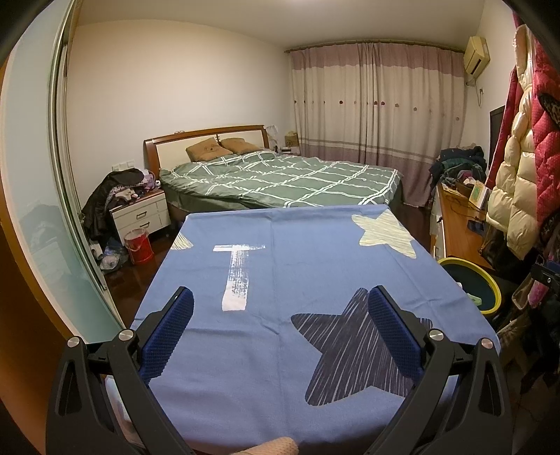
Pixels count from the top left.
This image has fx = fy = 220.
<question>please estimate depth for the tablecloth located at (280, 266)
Answer in a sentence. Don't guess: give "not visible" if it isn't shown.</question>
<answer>Its depth is about 42.6 centimeters.</answer>
<question>Which one is more in the foreground, the surface at (287, 153) or the surface at (193, 377)? Answer in a sentence.</question>
<answer>The surface at (193, 377) is nearer.</answer>
